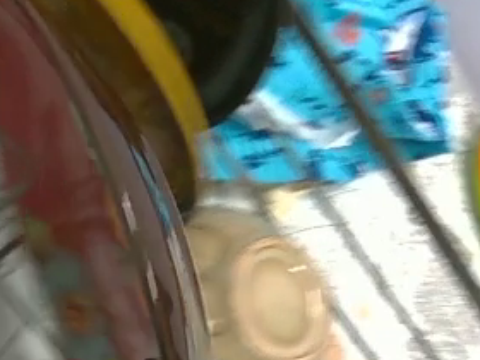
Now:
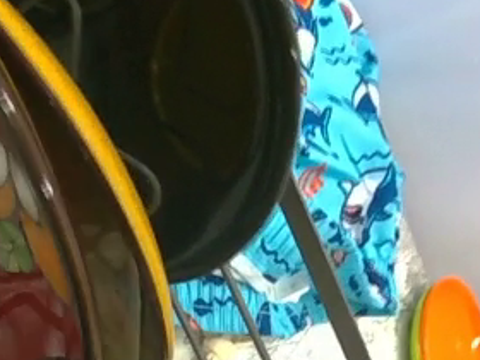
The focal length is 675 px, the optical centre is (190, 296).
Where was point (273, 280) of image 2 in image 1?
[318, 127]
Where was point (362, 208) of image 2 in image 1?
[406, 53]
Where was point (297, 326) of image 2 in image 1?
[354, 173]
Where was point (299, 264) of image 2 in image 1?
[341, 109]
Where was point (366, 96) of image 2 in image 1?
out of view
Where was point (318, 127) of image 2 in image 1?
out of view
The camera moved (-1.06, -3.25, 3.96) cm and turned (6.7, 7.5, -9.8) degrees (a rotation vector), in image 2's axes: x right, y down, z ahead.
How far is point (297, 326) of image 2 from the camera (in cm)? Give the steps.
In image 1: (354, 173)
Lens distortion: small
Without the rotation = (354, 173) rotated by (-6.7, -7.5, 9.8) degrees = (273, 276)
Parallax in y = 276 - 326 = -50 px
Pixels from centre = 276 - 296 = -20 px
Depth = (focal length × move down - pixels from centre × move ahead) / parallax = (675 × (-3.25) - (-20) × 3.96) / (-50) = (-2193.75 - (-79.2)) / (-50) = -2114.55 / (-50) = 42.3 cm
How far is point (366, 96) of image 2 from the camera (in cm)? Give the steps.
In image 1: out of view, so can't triangulate
Estimated depth ≈ 49.4 cm
